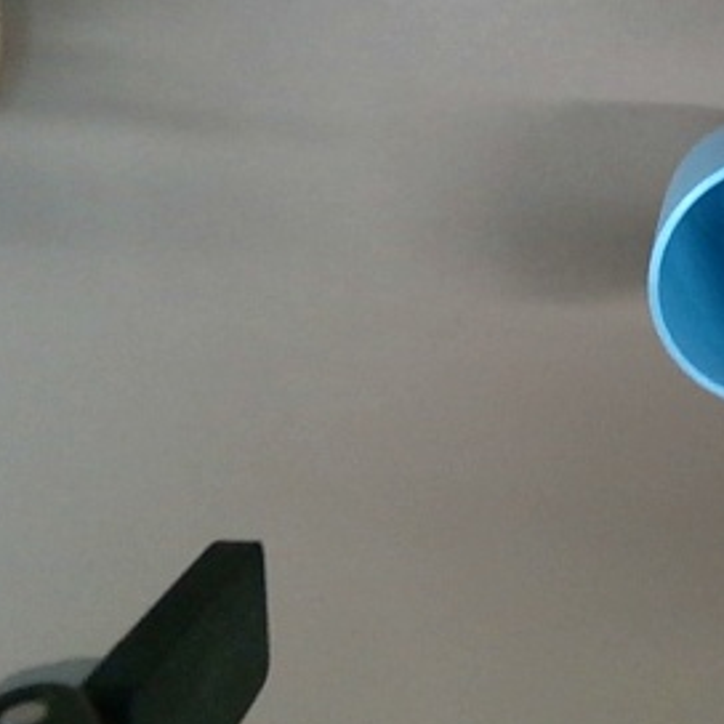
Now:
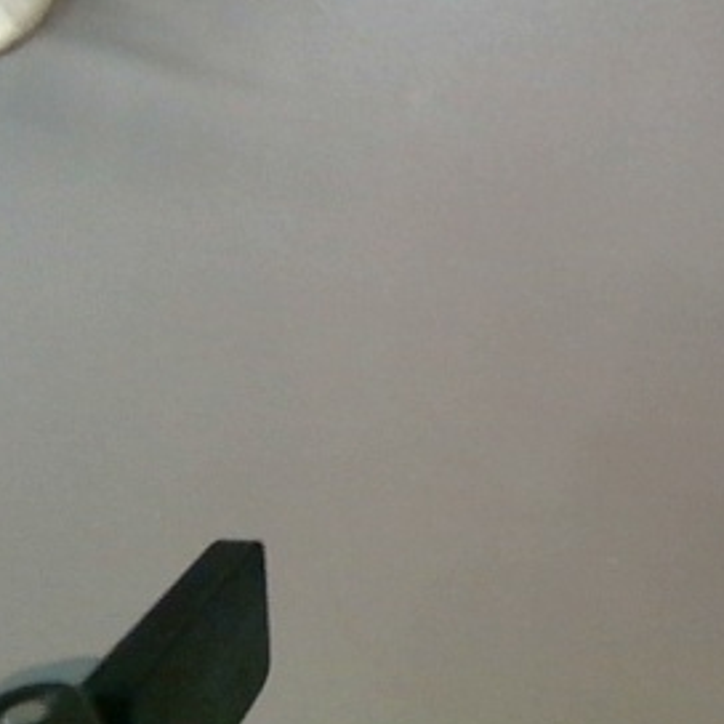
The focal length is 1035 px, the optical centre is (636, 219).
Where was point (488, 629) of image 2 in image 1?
out of view
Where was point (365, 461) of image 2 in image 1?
[559, 595]
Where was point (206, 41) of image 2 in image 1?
[231, 82]
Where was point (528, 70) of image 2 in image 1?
[705, 41]
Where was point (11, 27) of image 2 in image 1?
out of view
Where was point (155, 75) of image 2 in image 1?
[169, 144]
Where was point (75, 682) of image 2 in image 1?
on the gripper
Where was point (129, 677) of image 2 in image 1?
on the gripper
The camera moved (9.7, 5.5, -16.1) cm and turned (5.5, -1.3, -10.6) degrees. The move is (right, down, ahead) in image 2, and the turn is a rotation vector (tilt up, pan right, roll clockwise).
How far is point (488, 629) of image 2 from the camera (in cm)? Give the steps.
Match in image 1: out of view, so can't triangulate
Depth ~ 59.3 cm
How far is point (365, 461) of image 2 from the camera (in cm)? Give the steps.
Match in image 1: (559, 595)
Lens distortion: small
With the camera's turn undone = (559, 595) rotated by (-5.5, 1.3, 10.6) degrees = (500, 691)
Disparity in y = 691 - 461 = 230 px
Pixels from centre = 691 - 219 = 472 px
Depth = (focal length * move down - pixels from centre * move ahead) / disparity = (1035 * 5.5 - 472 * (-16.1)) / 230 = (5692.5 - (-7599.2)) / 230 = 13291.7 / 230 = 57.8 cm
